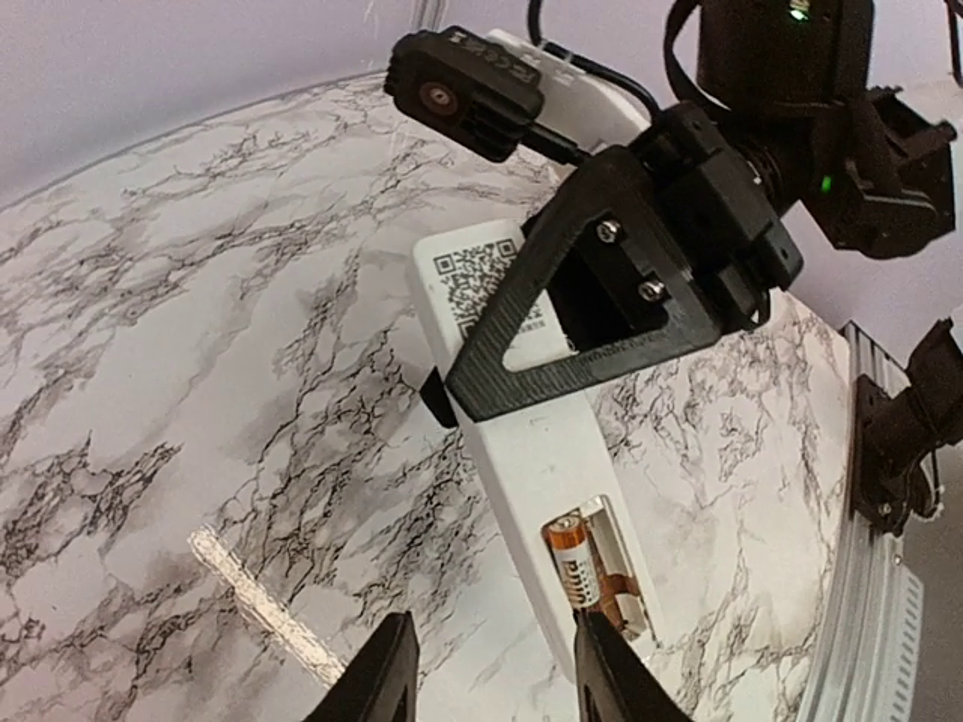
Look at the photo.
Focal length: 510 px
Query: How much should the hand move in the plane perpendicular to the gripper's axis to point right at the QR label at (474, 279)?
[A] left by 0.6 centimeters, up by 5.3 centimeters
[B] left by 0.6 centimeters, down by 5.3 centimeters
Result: A
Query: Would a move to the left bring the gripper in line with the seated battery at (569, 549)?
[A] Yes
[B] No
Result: B
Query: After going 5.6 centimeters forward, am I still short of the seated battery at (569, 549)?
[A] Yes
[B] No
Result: B
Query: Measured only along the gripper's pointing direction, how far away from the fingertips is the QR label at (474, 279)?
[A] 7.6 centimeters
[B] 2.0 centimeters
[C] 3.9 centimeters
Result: A
